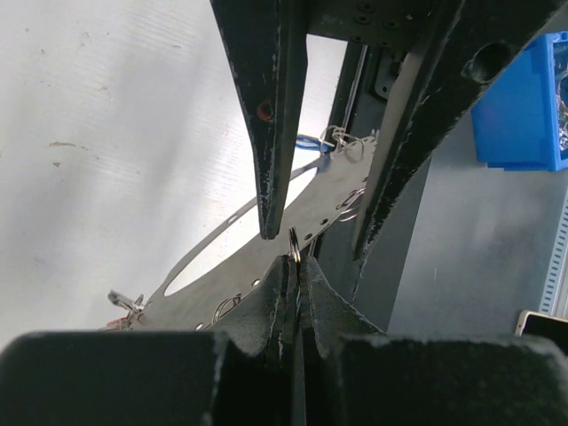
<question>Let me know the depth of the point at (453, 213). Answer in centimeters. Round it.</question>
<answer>52 cm</answer>
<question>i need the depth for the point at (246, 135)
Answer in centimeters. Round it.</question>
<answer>38 cm</answer>
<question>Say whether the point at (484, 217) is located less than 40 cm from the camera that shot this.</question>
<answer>no</answer>
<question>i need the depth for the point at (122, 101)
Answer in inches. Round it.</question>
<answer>13 in</answer>
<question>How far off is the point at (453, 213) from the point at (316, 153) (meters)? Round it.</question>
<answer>0.24 m</answer>
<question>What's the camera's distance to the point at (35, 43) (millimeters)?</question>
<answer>303 mm</answer>
